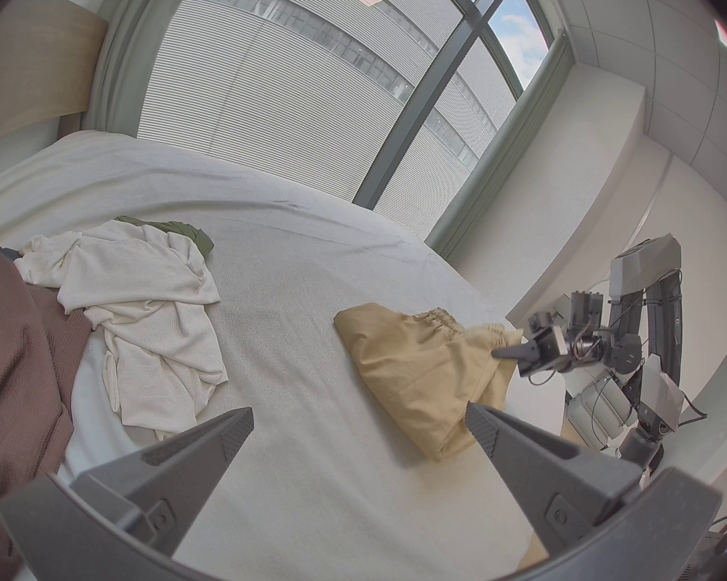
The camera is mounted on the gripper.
Verify: the spot at <357, 249> has smaller depth from the camera than the spot at <189, 311>.
No.

Find the depth of the spot at <199, 212>. Measure in inches.
15.4 in.

Quick one: depth of the spot at <344, 393>? Measure in inches.
10.4 in.

Between the spot at <409, 254> and the spot at <374, 113>, what's closest to the camera?
The spot at <409, 254>.

is the spot at <427, 260> closer than 100 in to the camera
Yes.

How far does the spot at <199, 212> sit from the spot at <344, 393>? Measure in inches.
17.8 in.

